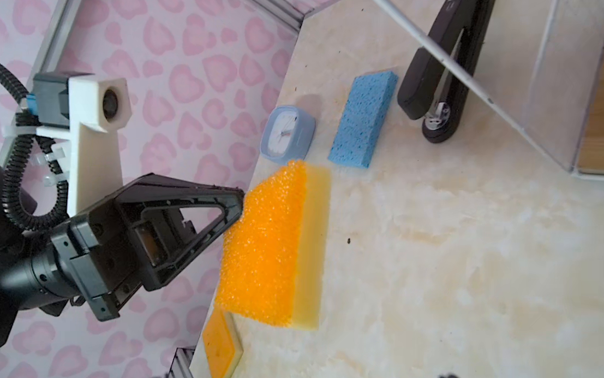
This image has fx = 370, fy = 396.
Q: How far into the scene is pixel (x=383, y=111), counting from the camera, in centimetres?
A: The depth is 47 cm.
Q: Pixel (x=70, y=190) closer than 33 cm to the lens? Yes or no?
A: yes
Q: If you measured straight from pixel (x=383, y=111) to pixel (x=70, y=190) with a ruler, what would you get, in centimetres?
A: Looks like 35 cm.
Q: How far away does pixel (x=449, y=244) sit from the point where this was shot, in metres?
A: Estimated at 0.34 m.
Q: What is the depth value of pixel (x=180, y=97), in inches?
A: About 29 in.
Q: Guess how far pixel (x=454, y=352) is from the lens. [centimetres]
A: Roughly 30 cm.
